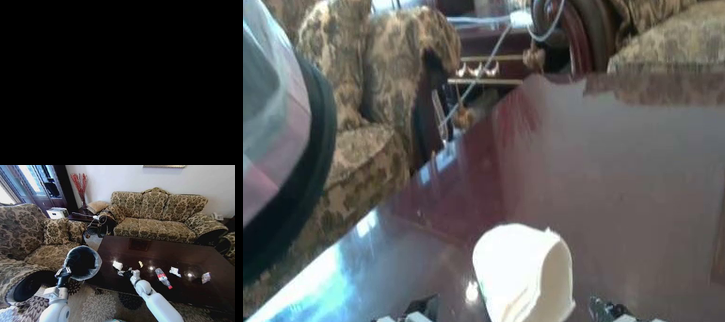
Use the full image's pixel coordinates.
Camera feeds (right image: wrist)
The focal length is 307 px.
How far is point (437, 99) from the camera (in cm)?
113.3
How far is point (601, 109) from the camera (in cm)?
61.4
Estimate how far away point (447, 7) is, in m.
2.254
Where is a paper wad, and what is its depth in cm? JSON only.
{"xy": [524, 278], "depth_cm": 22.9}
